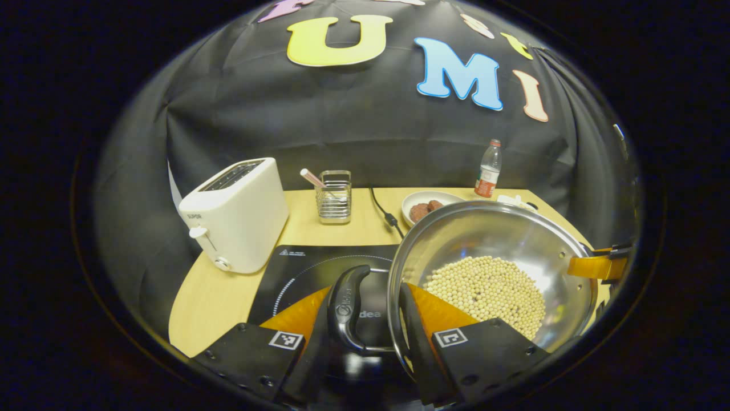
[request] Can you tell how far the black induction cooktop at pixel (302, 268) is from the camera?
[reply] 9.7 inches
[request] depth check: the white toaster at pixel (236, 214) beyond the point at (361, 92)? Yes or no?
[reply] no
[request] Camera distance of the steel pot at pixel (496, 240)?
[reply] 8.7 inches
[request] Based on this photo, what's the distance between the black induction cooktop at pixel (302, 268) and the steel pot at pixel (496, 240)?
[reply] 11.7 inches
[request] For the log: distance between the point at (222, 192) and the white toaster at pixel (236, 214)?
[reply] 1.8 inches
